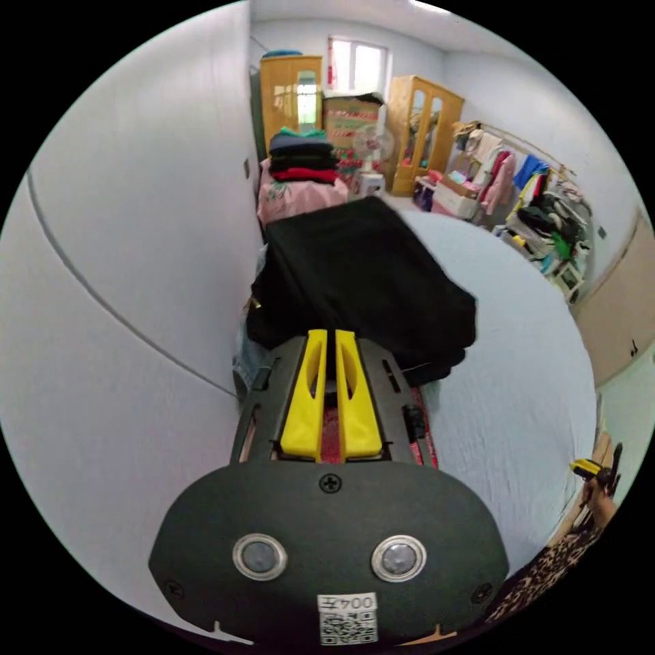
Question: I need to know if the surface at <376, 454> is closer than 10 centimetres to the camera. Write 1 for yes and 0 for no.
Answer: 1

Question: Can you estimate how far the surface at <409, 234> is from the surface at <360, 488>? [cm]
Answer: 31.7 centimetres

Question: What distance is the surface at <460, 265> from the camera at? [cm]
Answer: Looks like 50.0 centimetres.

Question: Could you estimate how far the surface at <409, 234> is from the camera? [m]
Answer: Close to 0.264 metres.

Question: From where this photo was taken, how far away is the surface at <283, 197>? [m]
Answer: Depth: 0.816 metres.

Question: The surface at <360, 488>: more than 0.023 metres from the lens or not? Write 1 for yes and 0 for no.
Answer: 1

